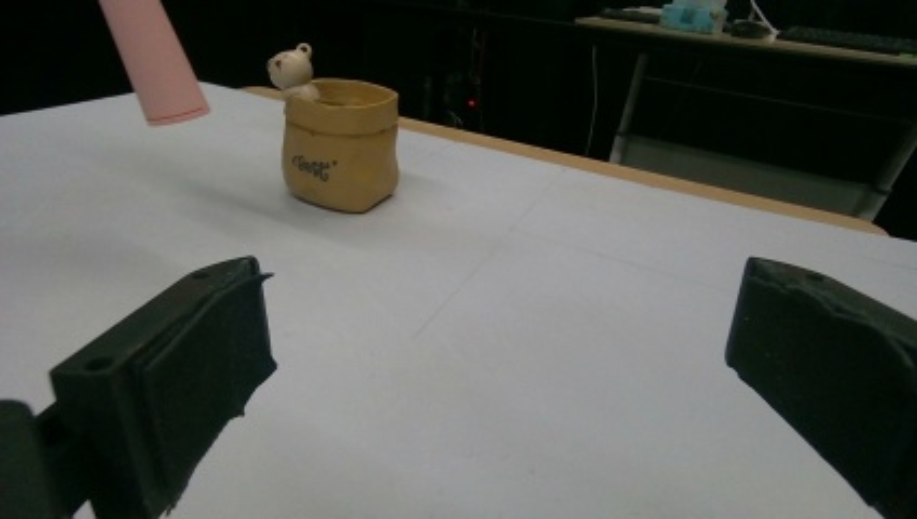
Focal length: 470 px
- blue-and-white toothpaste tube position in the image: Not in frame.
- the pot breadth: 75 mm.
